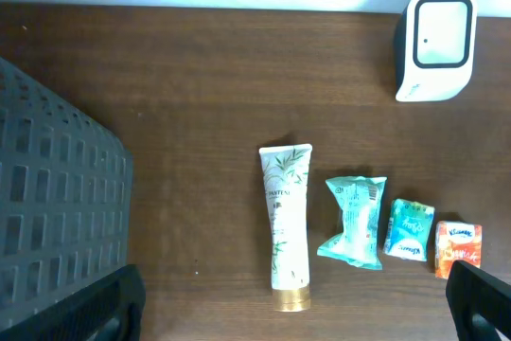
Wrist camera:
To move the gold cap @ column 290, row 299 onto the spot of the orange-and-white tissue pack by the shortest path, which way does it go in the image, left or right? Right.
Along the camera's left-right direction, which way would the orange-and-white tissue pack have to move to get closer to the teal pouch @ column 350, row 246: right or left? Left.
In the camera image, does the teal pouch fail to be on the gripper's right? No.
